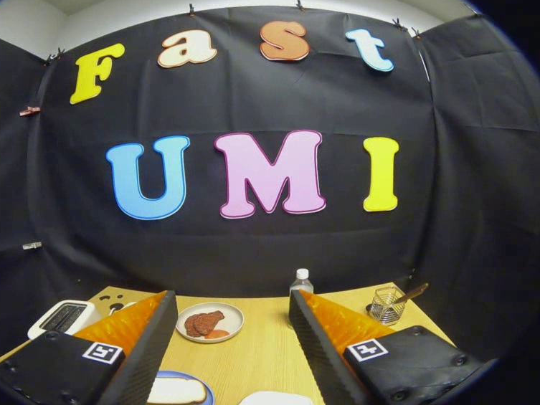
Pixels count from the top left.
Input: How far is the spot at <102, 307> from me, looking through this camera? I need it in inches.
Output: 23.9 inches
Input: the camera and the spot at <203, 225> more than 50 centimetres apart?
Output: yes
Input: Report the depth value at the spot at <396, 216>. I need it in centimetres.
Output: 79.5 centimetres
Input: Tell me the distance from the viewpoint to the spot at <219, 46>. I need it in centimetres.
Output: 68.5 centimetres
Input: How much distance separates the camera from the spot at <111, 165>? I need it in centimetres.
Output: 73.6 centimetres
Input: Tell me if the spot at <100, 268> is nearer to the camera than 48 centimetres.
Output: no
